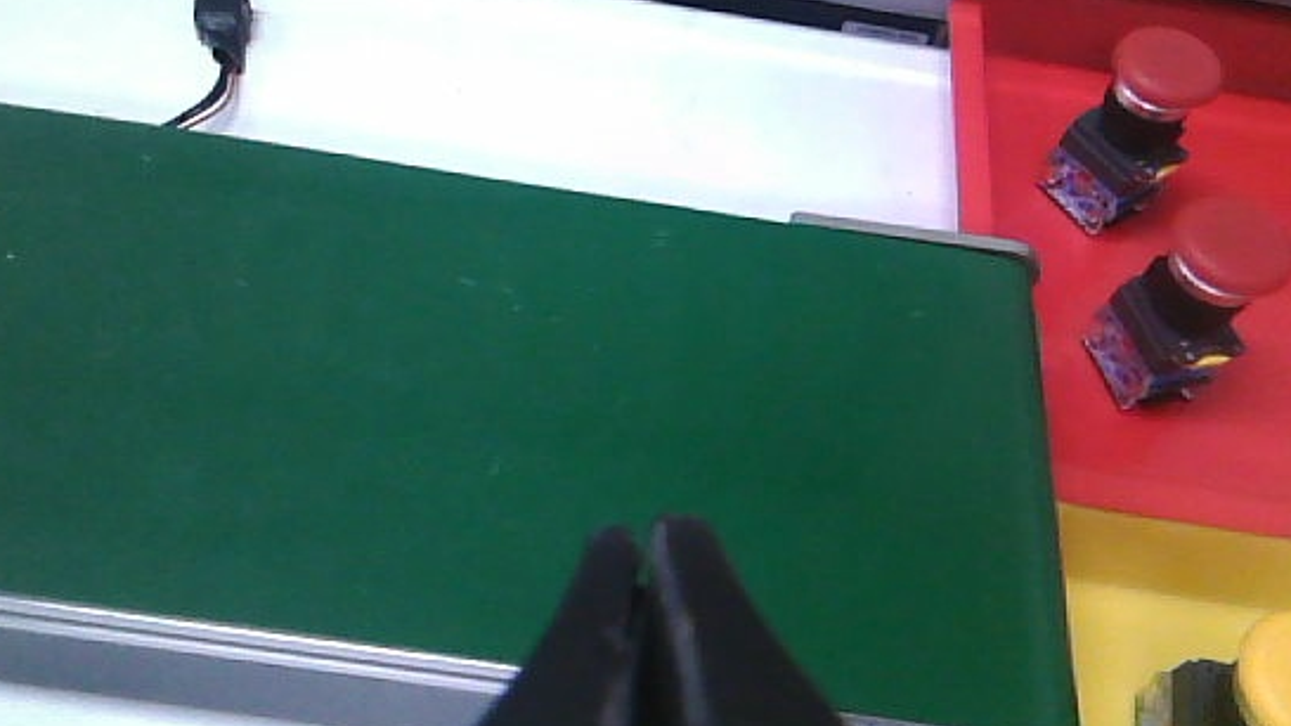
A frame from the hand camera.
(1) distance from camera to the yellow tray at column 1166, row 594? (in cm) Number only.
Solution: 37.3
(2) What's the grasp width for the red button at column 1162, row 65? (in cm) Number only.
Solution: 3.7
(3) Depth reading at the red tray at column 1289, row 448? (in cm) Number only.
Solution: 41.3
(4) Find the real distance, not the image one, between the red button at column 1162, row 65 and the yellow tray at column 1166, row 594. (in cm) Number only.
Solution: 18.1
